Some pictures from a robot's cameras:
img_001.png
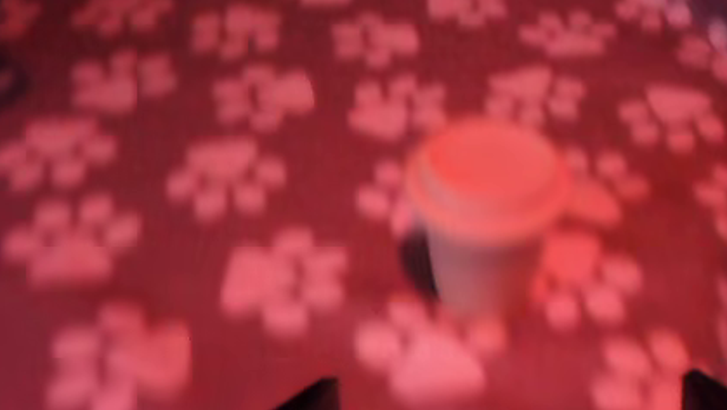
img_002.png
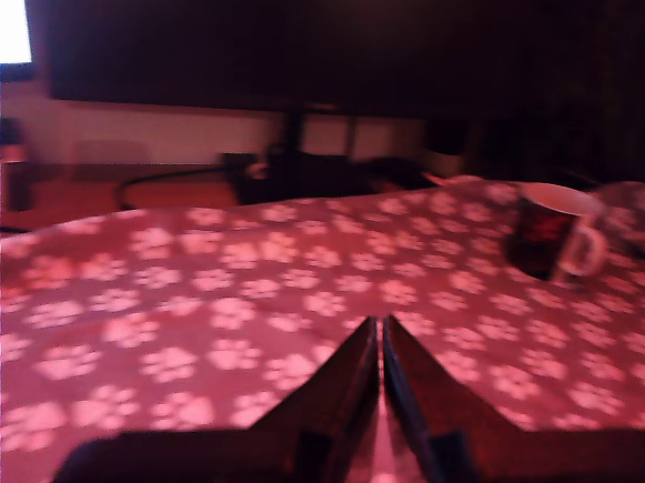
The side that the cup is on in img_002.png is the right.
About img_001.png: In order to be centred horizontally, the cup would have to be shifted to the left.
